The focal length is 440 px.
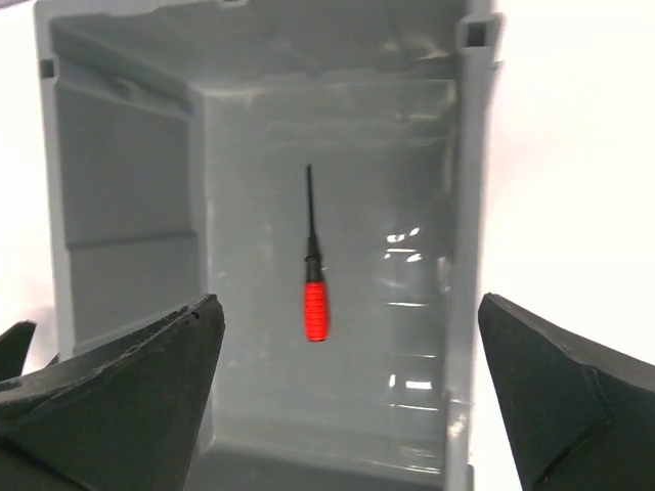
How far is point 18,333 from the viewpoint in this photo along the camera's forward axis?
0.50 metres

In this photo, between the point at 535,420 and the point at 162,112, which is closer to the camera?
the point at 535,420

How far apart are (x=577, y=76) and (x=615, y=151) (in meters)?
0.07

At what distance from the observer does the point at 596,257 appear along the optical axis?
0.36 meters

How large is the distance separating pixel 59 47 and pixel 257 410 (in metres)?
0.36

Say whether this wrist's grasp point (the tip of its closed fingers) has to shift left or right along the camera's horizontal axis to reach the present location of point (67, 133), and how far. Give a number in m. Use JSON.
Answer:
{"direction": "left", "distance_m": 0.186}

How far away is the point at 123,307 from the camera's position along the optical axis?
0.36m

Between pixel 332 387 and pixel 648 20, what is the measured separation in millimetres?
419

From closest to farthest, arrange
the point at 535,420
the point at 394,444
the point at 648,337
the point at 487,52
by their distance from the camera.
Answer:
the point at 535,420
the point at 487,52
the point at 648,337
the point at 394,444

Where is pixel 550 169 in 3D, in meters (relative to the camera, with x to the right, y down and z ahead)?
(0.189, -0.065, 0.362)

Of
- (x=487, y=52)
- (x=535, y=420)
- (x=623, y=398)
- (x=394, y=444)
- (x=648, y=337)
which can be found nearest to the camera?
(x=623, y=398)

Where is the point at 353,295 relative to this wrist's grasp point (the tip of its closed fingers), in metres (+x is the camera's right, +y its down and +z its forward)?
(0.017, 0.029, 0.276)

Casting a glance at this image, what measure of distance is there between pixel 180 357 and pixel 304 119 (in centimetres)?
34.1

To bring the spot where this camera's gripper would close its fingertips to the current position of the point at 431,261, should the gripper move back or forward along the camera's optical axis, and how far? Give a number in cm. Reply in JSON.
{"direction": "forward", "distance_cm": 25.0}

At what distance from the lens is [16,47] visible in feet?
1.72

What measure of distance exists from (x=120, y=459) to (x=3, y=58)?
610 mm

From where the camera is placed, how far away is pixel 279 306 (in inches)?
17.72

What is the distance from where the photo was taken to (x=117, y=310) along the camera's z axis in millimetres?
357

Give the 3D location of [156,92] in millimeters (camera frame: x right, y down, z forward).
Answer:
(-149, -133, 395)

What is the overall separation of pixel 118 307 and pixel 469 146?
0.955ft

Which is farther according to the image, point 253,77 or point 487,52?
point 253,77

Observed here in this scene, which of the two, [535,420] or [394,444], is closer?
[535,420]

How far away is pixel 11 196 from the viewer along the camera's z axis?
0.55m

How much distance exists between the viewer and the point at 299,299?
0.44m

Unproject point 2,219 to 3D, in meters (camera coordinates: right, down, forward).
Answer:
(-0.393, -0.032, 0.558)

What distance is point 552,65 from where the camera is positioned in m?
0.35

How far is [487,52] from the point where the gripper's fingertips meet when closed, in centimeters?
15.5
